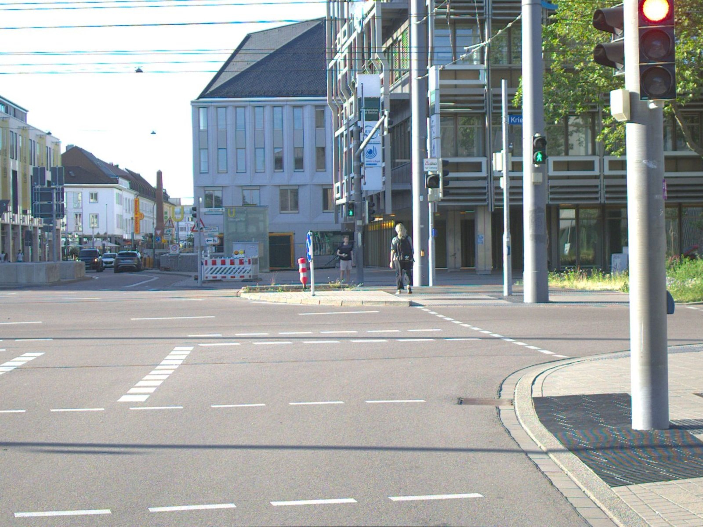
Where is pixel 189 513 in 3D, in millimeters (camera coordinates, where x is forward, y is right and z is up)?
(8250, -888, -1360)

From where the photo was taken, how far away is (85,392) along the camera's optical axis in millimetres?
14401

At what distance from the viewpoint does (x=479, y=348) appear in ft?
64.5

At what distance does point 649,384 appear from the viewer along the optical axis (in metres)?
14.8

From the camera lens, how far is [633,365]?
17.2m

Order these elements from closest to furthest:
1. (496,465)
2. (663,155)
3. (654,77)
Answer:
(496,465) < (654,77) < (663,155)

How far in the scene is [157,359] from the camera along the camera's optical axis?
721 inches

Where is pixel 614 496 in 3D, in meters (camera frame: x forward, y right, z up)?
(8.80, 1.53, -1.35)

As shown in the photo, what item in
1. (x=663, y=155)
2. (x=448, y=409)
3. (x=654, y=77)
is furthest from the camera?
(x=663, y=155)

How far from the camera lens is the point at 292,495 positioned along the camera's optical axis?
8.77 m

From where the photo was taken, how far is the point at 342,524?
7.93 metres

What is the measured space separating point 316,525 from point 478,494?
4.27ft

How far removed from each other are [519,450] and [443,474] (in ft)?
4.35

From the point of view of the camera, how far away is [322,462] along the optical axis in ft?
33.0

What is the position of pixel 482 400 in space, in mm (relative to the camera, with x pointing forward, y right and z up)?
(13775, 1200, -1248)

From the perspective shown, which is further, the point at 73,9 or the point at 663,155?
the point at 663,155

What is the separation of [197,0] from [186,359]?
17.1m

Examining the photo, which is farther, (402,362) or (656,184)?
(656,184)

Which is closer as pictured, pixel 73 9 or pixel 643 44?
pixel 73 9

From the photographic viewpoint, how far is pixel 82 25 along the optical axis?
36.6m

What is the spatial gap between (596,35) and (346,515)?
51.4 metres

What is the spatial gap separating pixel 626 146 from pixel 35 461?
5444 cm

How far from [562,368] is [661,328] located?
280 inches
